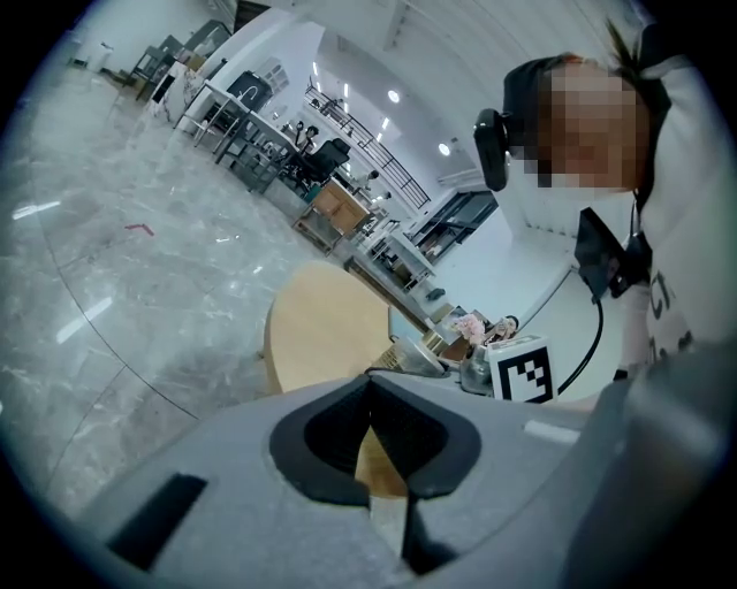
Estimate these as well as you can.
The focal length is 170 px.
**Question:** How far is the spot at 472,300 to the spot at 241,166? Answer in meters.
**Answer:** about 4.05 m

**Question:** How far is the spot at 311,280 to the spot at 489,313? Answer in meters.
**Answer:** about 2.87 m

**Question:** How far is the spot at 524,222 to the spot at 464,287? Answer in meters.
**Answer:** about 1.69 m

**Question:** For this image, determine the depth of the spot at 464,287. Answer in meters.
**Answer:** about 3.09 m

